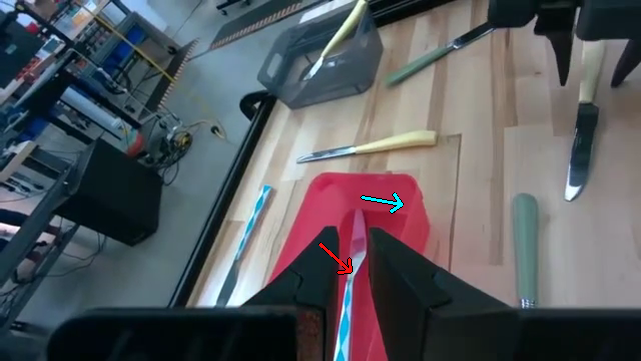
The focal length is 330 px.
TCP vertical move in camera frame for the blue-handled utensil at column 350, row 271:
down
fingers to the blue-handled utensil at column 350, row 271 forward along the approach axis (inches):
6.9
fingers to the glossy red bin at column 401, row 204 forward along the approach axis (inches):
8.7
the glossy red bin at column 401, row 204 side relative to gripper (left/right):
right
